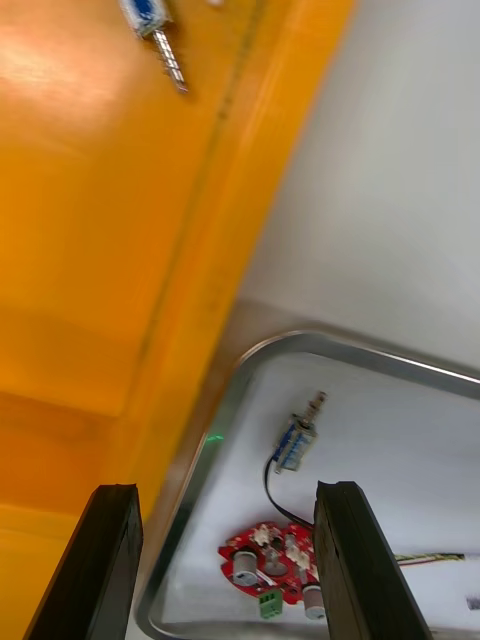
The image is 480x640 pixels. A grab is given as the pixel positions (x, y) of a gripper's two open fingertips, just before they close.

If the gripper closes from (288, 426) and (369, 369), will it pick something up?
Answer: No

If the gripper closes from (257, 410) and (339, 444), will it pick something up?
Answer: Yes

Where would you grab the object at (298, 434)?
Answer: [[266, 427], [311, 451]]

